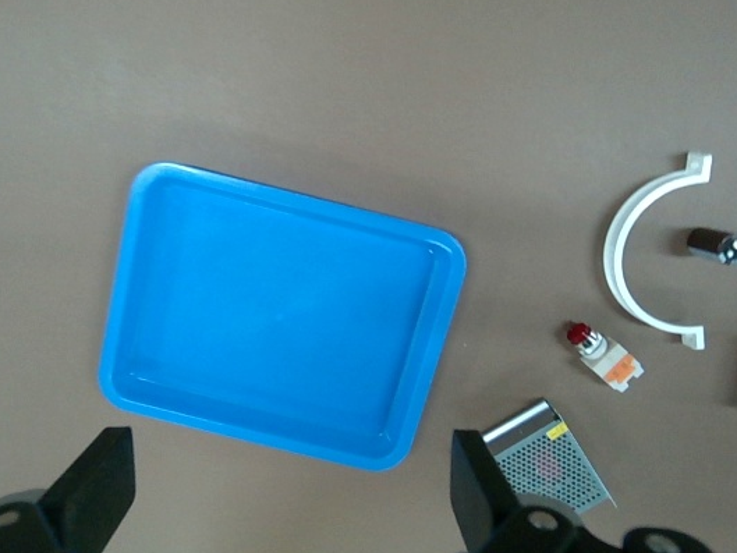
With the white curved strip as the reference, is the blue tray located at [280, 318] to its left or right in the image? left
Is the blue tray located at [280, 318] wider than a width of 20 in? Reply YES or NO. NO
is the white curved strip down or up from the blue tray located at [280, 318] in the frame up
